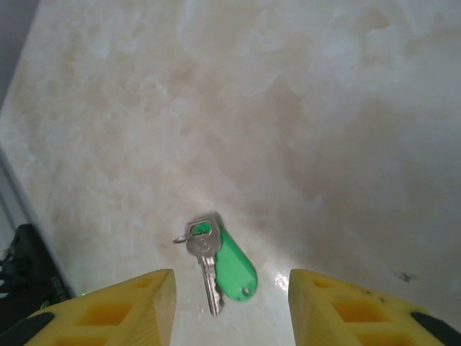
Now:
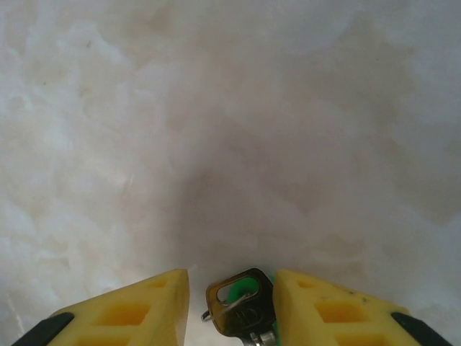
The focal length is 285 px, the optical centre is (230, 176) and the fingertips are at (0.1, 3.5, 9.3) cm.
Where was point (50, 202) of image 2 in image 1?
[119, 172]
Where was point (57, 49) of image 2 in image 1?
[139, 87]
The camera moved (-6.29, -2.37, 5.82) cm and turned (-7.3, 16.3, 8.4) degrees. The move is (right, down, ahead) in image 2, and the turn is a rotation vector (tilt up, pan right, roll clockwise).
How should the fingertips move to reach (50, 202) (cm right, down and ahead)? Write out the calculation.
In image 1: (119, 172)
Lens distortion: small
Corrected for the turn = (119, 172) rotated by (7.3, -16.3, -8.4) degrees = (7, 157)
Parallax in y = 157 - 202 = -45 px
Pixels from centre = 157 - 176 = -19 px
Depth = (focal length * move down - pixels from centre * move ahead) / parallax = (285 * (-2.37) - (-19) * 5.82) / (-45) = (-675.45 - (-110.58)) / (-45) = -564.87 / (-45) = 12.6 cm
Right of the camera = (x - centre x) * depth / focal length = (50 - 230) * 12.6 / 285 = -8.0 cm
Down from the camera = (y - centre y) * depth / focal length = (202 - 176) * 12.6 / 285 = 1.1 cm
From the fingertips = (right, down, depth) - fingertips = (-8.0, 1.1, 12.6) - (0.1, 3.5, 9.3) = (-8.1, -2.4, 3.3) cm
Is that point where the fingertips would close? no
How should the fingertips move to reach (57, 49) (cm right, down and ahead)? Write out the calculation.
In image 1: (139, 87)
Lens distortion: small
Corrected for the turn = (139, 87) rotated by (7.3, -16.3, -8.4) degrees = (11, 51)
Parallax in x = 11 - 57 = -46 px
Pixels from centre = 11 - 230 = -219 px
Depth = (focal length * move right - pixels from centre * move ahead) / parallax = (285 * (-6.29) - (-219) * 5.82) / (-46) = (-1792.65 - (-1274.58)) / (-46) = -518.07 / (-46) = 11.3 cm
Right of the camera ≈ -7.0 cm
Down from the camera ≈ -5.1 cm
From the fingertips = (right, down, depth) - fingertips = (-7.0, -5.1, 11.3) - (0.1, 3.5, 9.3) = (-7.1, -8.6, 2.0) cm
Is that point where the fingertips would close? no
